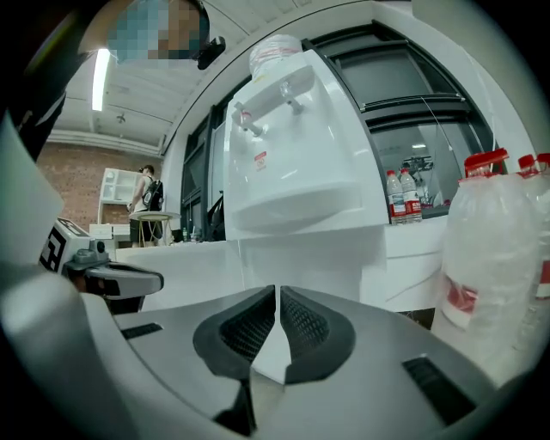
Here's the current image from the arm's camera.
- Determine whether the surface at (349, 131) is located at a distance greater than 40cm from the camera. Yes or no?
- no
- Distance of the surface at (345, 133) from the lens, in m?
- 0.148m
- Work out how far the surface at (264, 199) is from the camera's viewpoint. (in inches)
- 6.9in
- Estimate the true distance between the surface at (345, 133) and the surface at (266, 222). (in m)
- 0.173m
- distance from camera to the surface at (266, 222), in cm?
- 19.6cm
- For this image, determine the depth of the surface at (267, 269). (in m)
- 0.270m
